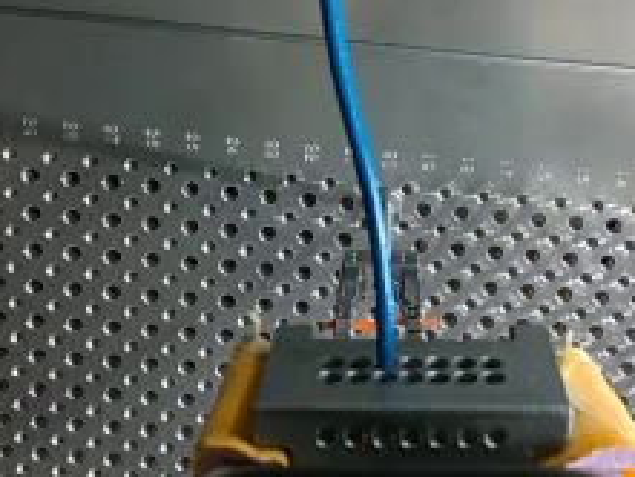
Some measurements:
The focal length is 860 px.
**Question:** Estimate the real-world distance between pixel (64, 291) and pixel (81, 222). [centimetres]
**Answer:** 4.0 cm

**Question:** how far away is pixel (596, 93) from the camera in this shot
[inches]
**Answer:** 16.5 in

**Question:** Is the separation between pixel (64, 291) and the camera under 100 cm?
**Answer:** yes

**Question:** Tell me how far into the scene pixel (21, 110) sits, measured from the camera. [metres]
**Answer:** 0.446 m

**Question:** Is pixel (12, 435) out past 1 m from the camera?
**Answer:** no

